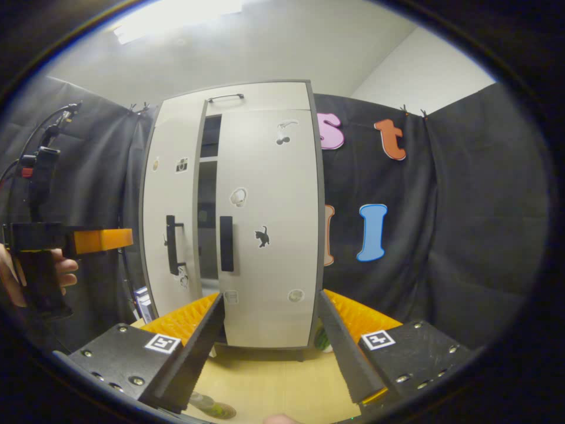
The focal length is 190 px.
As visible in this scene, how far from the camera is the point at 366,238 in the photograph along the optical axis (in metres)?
0.889

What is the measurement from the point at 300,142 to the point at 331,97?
28.85 inches

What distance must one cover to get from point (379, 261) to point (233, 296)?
2.594ft

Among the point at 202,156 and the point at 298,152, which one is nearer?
the point at 298,152

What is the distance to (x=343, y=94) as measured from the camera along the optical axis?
2114mm

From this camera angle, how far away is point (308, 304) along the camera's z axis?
0.463 m

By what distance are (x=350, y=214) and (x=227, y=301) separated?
2.293ft

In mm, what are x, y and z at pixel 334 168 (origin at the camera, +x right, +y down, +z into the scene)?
(256, -242, 875)

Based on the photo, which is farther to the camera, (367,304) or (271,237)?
(367,304)

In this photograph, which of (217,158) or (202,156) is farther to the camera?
(202,156)

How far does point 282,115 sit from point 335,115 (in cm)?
57.2

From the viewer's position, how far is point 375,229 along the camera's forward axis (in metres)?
0.889

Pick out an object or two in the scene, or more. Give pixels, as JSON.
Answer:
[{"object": "bottle", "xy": [202, 400]}]

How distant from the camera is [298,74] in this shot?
168.6cm

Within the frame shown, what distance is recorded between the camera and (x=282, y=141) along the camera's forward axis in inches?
18.75

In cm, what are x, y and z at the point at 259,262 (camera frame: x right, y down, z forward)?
(-5.8, 14.5, 46.0)

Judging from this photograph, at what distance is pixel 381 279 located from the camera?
0.893 m

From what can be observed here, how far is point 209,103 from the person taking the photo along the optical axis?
49.1 cm
